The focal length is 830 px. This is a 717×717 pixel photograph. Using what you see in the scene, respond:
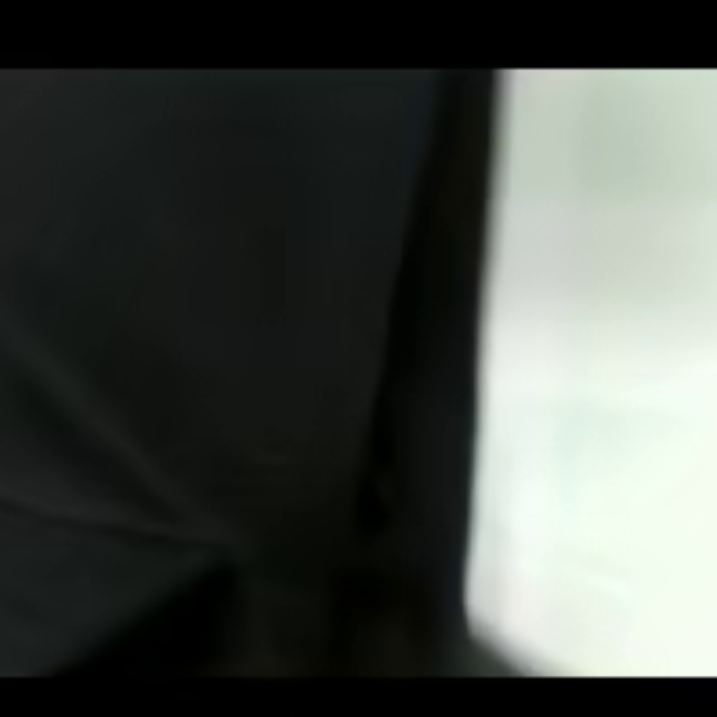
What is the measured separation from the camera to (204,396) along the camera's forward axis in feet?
0.784

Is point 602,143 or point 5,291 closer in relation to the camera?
point 602,143

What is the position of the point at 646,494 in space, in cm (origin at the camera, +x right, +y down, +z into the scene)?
(6.3, 3.0, 18.7)

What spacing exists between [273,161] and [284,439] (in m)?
0.075

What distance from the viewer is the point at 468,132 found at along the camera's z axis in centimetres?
18.5

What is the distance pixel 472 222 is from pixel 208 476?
0.110 meters

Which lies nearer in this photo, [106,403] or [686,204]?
[686,204]

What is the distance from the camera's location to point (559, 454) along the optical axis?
0.632 feet

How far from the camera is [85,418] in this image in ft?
0.849

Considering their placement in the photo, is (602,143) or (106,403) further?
(106,403)

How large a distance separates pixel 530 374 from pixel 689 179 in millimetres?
51

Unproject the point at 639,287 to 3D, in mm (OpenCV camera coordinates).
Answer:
(55, -14, 171)

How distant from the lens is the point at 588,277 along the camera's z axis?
0.575ft

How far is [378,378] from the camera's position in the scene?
0.215 m

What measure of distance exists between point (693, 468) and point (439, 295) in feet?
0.221

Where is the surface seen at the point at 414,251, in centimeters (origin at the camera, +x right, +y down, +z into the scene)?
(1.3, -2.5, 20.2)

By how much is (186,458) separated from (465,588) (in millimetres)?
90

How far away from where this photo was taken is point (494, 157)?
0.603 ft

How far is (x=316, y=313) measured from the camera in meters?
0.220

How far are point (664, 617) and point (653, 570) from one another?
0.013m

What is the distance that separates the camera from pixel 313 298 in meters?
0.220
